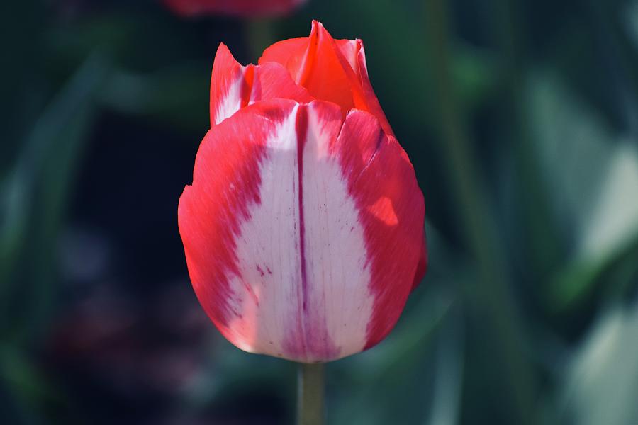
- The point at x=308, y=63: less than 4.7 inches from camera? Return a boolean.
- False
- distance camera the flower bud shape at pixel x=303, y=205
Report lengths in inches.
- About 9.8 inches.
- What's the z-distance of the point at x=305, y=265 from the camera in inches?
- About 10.0 inches.
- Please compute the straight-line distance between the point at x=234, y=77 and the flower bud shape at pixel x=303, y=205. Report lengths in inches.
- About 1.1 inches.
